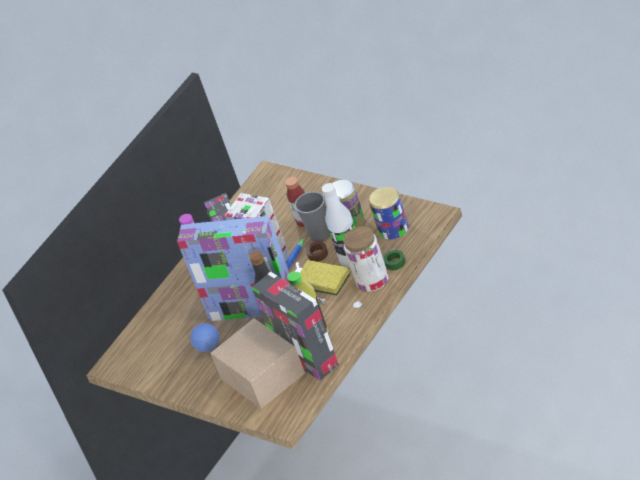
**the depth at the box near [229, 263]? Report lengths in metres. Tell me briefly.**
Around 4.83 metres.

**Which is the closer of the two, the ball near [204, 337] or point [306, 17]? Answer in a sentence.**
The ball near [204, 337] is nearer.

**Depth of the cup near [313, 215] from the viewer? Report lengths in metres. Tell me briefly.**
Looks like 5.00 metres.

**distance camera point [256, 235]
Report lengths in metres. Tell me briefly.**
Depth: 4.75 metres.

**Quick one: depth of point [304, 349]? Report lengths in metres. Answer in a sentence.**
Its depth is about 4.69 metres.

